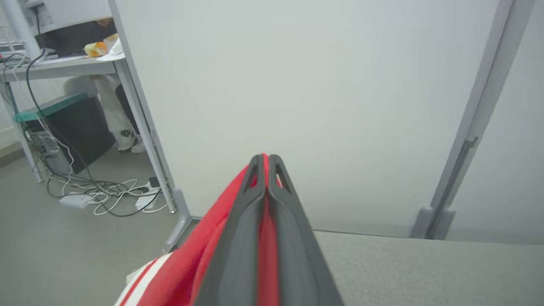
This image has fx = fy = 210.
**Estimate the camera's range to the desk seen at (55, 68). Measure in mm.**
I'd say 772 mm.

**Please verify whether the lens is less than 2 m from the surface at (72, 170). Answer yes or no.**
Yes

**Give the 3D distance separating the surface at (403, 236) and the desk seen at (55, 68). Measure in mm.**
Around 1485 mm.

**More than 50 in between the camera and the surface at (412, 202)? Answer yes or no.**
No

